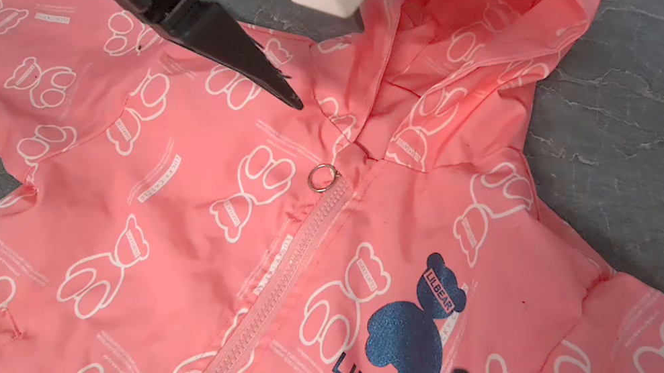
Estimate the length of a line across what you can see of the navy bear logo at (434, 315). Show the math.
Physical span ≈ 5.9 cm
Edges: (386, 366), (460, 289)
Span in the image = √((460 - 386)² + (366 - 289)²) = 107 px
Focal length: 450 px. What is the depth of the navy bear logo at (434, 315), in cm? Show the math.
Distance = focal length · physical span / span in the image = 450 · 5.9 / 107 = 24.8 cm
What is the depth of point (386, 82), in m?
0.34
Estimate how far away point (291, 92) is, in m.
0.26
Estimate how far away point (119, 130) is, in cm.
35.1
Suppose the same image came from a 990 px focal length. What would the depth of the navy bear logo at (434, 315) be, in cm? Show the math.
Distance = focal length · physical span / span in the image = 990 · 5.9 / 107 = 54.6 cm
